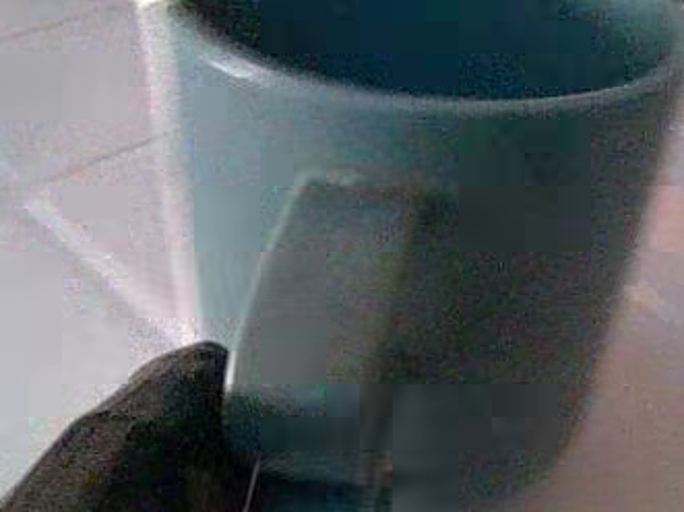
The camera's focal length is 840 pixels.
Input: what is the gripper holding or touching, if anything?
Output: the dark finger at the lower left seems to be touching the mug's handle.
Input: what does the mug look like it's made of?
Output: glazed ceramic, most likely
Input: Where along the depth axis is the blue mug at (x=416, y=205), counting from the camera?
Output: 3.5 in
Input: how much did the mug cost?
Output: i can't tell what it cost from a photo.
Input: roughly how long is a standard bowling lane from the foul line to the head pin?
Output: it's about 18 metres, or 60 feet.
